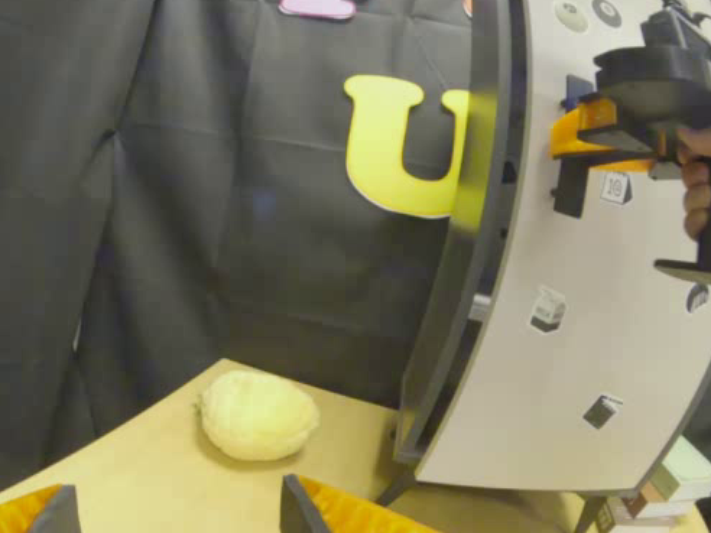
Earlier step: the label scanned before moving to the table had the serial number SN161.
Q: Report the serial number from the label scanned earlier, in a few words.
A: Serial number SN161
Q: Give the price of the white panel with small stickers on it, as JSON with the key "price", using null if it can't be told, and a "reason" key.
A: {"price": null, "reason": "The price can't be told from the photo."}
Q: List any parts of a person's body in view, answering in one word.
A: Hand
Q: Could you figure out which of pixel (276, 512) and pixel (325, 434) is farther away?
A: Pixel (325, 434).
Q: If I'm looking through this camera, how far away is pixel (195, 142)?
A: 940 millimeters.
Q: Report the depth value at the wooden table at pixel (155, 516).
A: 448 millimeters.
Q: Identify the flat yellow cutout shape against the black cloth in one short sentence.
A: It is a letter U.
